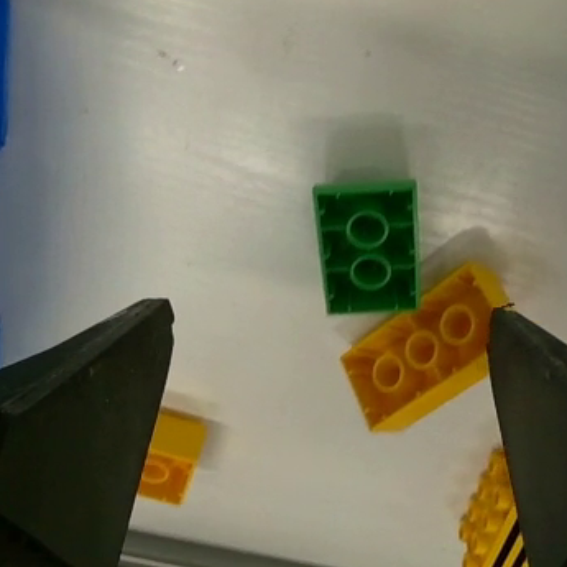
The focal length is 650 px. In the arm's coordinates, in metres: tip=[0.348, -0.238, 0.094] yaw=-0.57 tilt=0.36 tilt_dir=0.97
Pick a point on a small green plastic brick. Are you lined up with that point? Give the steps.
Small green plastic brick: pixel (364, 221)
Where the gripper would land: (331, 205)
Gap right in the picture ≈ 0.011 m
Gap up in the picture ≈ -0.007 m
Picture right, in the arm's axes = (cos(yaw), sin(yaw)) = (cos(-0.57), sin(-0.57)) = (0.842, -0.540)
Picture up, in the arm's axes = (-sin(yaw), cos(yaw)) = (0.540, 0.842)
Move = gap right × picture right + gap up × picture up = 0.011 × (0.842, -0.540) + (-0.007) × (0.540, 0.842) = (0.005, -0.012) m
New position = tip + move = (0.348, -0.238) + (0.005, -0.012) = (0.353, -0.250) m
Distance to move = √(0.005² + (-0.012)²) = 0.013 m
Lined up (within 0.02 m)? 0.013 < 0.02, so yes
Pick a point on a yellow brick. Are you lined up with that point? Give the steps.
Yellow brick: pixel (423, 357)
Where the gripper would land: (331, 205)
Gap right in the picture ≈ 0.032 m
Gap up in the picture ≈ -0.060 m
Picture right, in the arm's axes = (cos(yaw), sin(yaw)) = (cos(-0.57), sin(-0.57)) = (0.842, -0.540)
Picture up, in the arm's axes = (-sin(yaw), cos(yaw)) = (0.540, 0.842)
Move = gap right × picture right + gap up × picture up = 0.032 × (0.842, -0.540) + (-0.060) × (0.540, 0.842) = (-0.005, -0.068) m
New position = tip + move = (0.348, -0.238) + (-0.005, -0.068) = (0.343, -0.306) m
Distance to move = √((-0.005)² + (-0.068)²) = 0.068 m
Lined up (within 0.02 m)? 0.068 ≥ 0.02, so no
